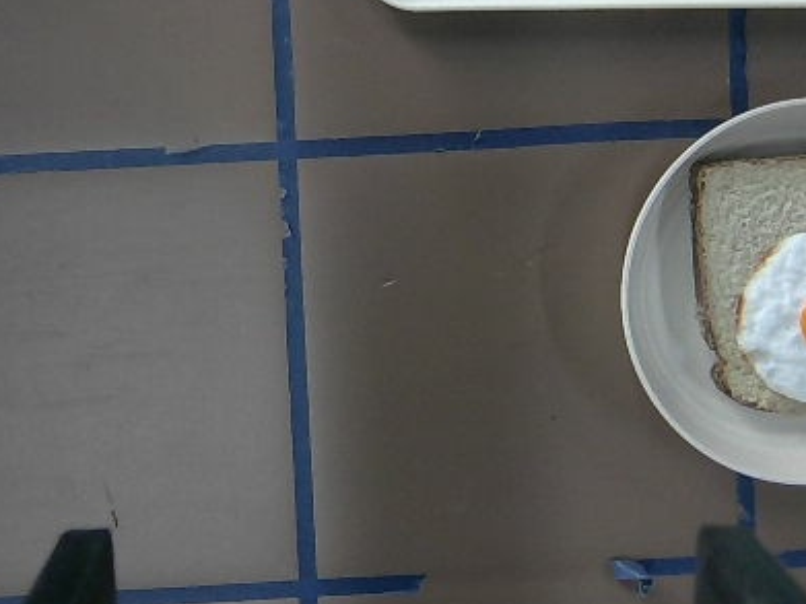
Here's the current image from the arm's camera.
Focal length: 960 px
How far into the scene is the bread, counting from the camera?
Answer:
approx. 48.7 centimetres
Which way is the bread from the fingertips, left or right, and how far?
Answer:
right: 20.3 centimetres
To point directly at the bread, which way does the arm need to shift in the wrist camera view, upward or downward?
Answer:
up
